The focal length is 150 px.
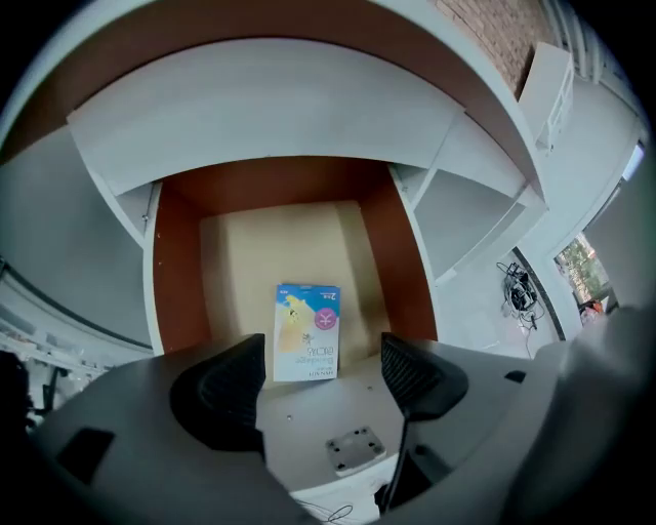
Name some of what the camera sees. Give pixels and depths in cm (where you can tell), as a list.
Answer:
- small flat packet (304,333): 19.2 cm
- open wooden drawer (173,276)

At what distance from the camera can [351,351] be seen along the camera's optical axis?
0.736 ft

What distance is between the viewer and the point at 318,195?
0.246 m

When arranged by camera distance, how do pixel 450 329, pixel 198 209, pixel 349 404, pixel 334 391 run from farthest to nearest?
pixel 450 329, pixel 198 209, pixel 334 391, pixel 349 404

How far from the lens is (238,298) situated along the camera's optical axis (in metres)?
0.215

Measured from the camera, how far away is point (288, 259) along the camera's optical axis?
242 millimetres

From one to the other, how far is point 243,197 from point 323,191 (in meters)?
0.127

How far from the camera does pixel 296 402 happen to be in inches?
6.11

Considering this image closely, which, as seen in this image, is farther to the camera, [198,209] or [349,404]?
[198,209]

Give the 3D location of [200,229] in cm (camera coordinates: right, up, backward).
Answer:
(-22.0, 5.6, -21.7)

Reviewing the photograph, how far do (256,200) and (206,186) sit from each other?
0.079 metres

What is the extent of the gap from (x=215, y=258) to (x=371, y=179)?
0.903ft

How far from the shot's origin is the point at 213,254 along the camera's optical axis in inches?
8.48

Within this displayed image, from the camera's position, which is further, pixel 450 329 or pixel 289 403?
pixel 450 329

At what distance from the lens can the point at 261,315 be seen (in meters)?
0.217

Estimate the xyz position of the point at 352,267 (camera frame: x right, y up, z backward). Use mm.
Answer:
(37, -9, -252)

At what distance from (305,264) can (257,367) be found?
181mm

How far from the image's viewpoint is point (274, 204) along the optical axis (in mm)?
245
